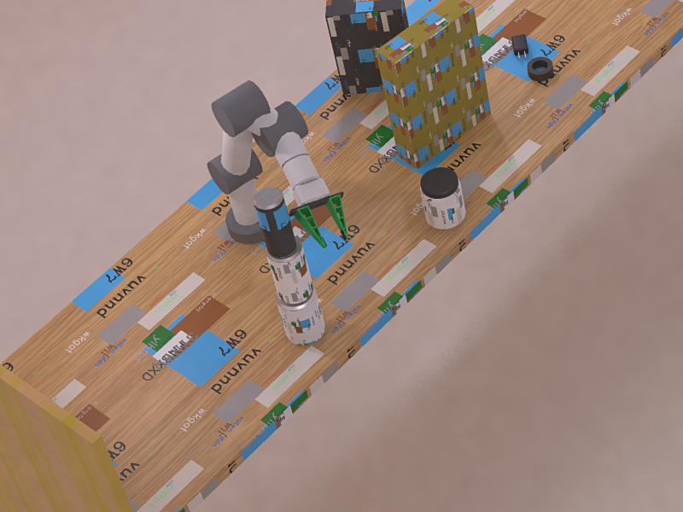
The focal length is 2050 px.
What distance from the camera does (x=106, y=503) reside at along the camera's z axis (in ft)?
11.356

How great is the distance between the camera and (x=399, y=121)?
395.6 centimetres

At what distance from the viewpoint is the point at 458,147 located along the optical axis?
4048 mm

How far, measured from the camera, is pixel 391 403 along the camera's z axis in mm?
4453

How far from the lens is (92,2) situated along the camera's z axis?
5532mm

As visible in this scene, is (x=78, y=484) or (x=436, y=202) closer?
(x=78, y=484)

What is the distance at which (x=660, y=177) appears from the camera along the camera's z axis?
475.9 cm

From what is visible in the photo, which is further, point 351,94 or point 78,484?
point 351,94

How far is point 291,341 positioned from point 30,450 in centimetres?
52.4

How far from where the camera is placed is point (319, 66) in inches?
205.10

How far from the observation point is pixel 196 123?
16.889 ft

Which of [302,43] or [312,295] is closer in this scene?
[312,295]

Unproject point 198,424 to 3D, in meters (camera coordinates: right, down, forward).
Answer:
(-0.257, 0.303, 3.694)

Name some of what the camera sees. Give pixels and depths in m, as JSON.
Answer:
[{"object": "jar", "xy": [442, 198], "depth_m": 3.842}]

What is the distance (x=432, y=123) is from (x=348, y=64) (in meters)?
0.257

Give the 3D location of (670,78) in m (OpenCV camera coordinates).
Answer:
(0.797, -0.431, 4.970)

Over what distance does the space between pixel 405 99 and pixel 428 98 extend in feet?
0.204

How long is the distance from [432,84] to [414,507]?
914mm
